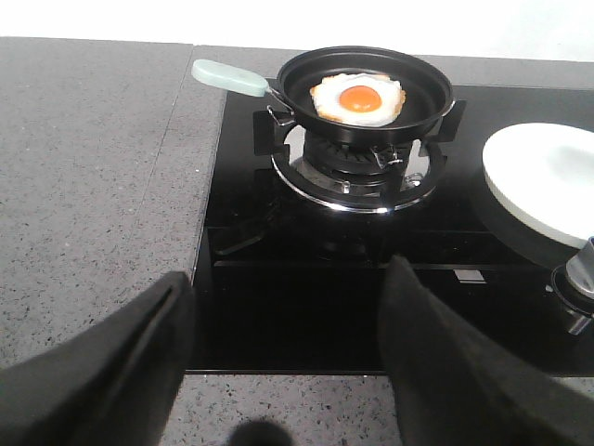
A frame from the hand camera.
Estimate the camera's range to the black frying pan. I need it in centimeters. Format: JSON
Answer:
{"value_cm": 45.7}
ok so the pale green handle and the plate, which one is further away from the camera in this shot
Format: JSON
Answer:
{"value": "plate"}
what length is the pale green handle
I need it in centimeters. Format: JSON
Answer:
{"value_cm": 6.5}
